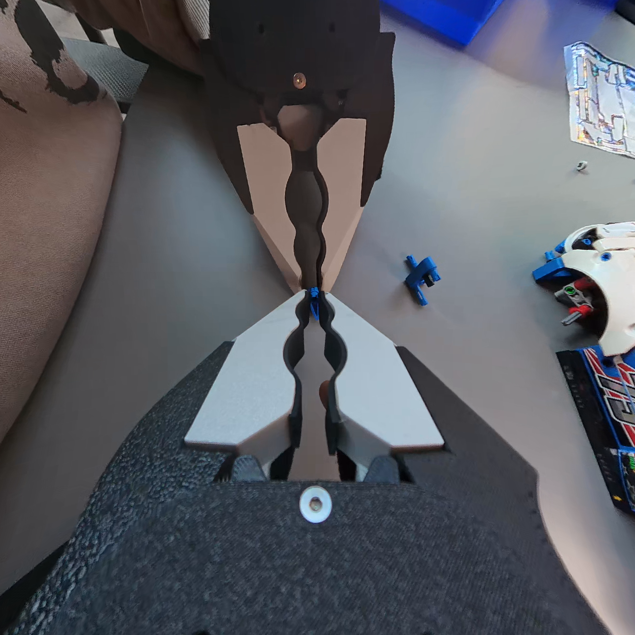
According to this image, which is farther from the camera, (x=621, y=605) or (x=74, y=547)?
(x=621, y=605)

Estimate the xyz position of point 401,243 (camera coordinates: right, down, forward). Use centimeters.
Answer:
(6.6, -5.8, 21.0)

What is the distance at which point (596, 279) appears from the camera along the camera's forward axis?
170 mm

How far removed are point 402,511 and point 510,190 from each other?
290 mm

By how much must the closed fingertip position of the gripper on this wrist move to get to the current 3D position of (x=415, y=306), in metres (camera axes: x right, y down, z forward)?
(0.071, 0.006, 0.041)

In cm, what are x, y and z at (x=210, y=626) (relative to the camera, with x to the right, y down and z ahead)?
(-1.5, 4.3, 3.7)

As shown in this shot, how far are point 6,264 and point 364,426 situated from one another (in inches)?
7.55

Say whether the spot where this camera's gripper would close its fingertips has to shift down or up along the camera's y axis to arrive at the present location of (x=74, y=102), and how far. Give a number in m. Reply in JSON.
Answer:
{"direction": "up", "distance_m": 0.124}

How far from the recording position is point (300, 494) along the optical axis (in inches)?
2.01

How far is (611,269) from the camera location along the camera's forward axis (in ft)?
0.547

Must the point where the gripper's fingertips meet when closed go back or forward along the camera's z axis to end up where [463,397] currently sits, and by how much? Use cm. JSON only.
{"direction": "forward", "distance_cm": 2.4}

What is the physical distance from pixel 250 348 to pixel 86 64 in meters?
0.327

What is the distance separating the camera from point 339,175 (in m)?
0.141

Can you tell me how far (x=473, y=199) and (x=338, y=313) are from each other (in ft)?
0.659

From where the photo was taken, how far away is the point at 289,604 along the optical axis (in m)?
0.039

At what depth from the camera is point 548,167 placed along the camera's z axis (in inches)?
9.99

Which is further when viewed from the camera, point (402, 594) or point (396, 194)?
point (396, 194)

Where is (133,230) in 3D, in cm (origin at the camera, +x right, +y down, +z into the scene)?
(-13.0, -6.2, 18.8)

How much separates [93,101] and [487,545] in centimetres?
29.7

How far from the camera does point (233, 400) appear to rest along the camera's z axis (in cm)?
7.4

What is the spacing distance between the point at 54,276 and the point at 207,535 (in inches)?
7.22

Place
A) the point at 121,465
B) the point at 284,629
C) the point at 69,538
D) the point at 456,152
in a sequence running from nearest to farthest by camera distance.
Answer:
the point at 284,629 → the point at 121,465 → the point at 69,538 → the point at 456,152

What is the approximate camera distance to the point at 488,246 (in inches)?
8.57

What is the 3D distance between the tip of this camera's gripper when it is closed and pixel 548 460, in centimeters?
18.2

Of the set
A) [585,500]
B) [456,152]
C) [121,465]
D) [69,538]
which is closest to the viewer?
[121,465]

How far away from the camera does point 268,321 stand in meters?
0.107

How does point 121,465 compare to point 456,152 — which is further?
point 456,152
